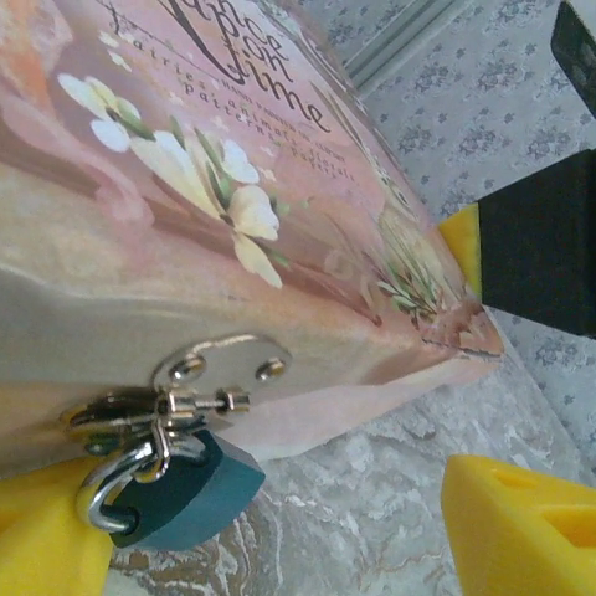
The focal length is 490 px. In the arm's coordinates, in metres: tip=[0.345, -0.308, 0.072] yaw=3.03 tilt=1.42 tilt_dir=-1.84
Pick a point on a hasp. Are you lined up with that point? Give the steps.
Hasp: pixel (225, 368)
Where the gripper would land if it went straight down: (266, 483)
Gap right in the picture ≈ -0.030 m
Gap up in the picture ≈ -0.003 m
Picture right, in the arm's axes = (cos(yaw), sin(yaw)) = (cos(3.03), sin(3.03)) = (-0.994, 0.111)
Picture up, in the arm's axes = (-sin(yaw), cos(yaw)) = (-0.111, -0.994)
Move = gap right · picture right + gap up · picture up = -0.030 · (-0.994, 0.111) + (-0.003) · (-0.111, -0.994) = (0.030, 0.000) m
New position = tip + move = (0.345, -0.308) + (0.030, 0.000) = (0.375, -0.308) m
Distance to move = √(0.030² + 0.000²) = 0.030 m
Lined up (within 0.02 m)? 0.030 ≥ 0.02, so no
